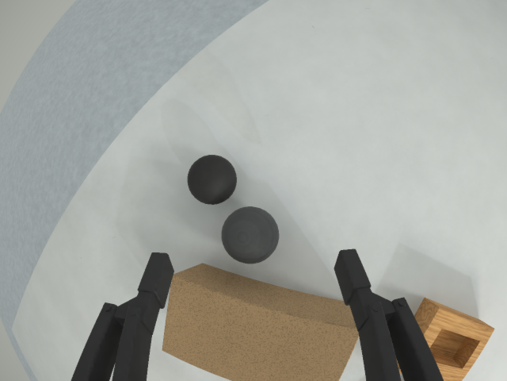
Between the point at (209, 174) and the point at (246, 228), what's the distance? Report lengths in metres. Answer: 0.048
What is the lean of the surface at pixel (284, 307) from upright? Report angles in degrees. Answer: 0
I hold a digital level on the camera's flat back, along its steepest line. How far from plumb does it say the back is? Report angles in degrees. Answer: 75
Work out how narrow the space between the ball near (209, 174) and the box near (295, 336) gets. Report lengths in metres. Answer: 0.053
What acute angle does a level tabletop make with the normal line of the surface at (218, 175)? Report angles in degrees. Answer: 53
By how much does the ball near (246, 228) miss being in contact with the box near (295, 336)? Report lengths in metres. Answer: 0.017
